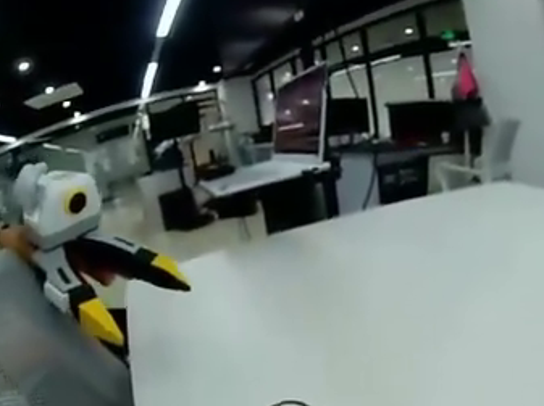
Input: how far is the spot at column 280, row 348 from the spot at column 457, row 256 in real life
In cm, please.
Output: 32.3
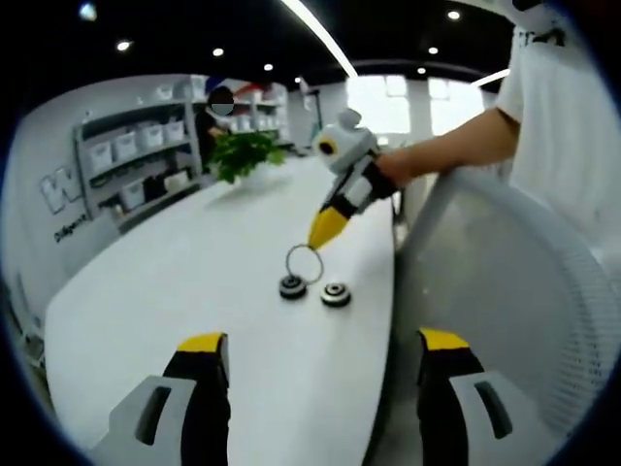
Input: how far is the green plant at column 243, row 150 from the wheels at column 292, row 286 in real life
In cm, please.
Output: 69.5
